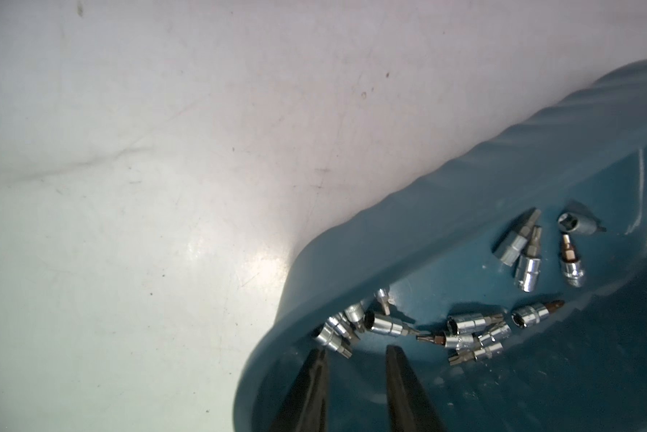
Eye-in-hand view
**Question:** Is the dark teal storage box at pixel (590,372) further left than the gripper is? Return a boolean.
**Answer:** False

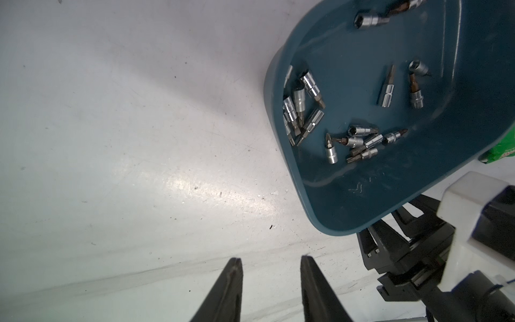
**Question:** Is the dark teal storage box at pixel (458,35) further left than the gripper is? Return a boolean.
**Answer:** False

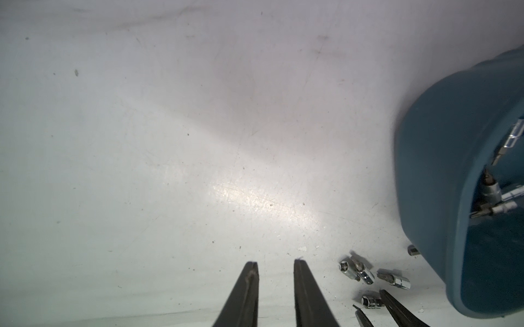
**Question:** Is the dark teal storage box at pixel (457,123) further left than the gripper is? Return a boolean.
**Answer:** False

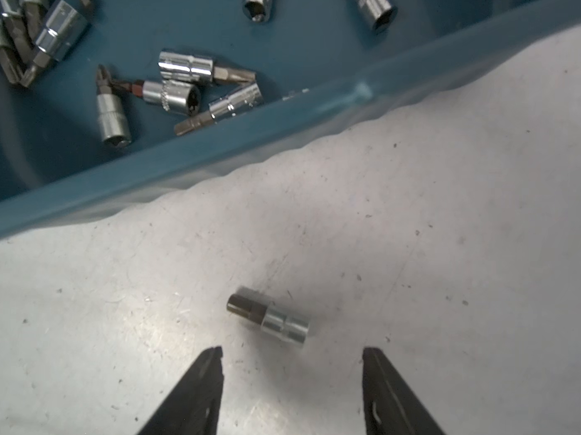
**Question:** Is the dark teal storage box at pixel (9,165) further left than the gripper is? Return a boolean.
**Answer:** True

